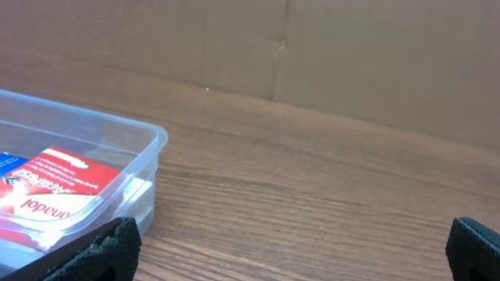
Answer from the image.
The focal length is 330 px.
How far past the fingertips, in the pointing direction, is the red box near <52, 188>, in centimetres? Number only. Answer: 12.9
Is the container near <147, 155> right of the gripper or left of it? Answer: left
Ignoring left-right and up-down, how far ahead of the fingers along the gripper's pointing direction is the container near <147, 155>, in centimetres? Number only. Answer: 15.3
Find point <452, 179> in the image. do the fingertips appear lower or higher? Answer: lower
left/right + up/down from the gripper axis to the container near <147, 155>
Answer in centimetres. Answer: left 11.5 and down 6.6
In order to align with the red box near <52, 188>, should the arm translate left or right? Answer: left
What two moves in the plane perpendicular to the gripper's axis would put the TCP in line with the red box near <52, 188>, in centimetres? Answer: left 18.2 and down 8.1
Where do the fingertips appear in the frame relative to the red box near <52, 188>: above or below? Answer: below
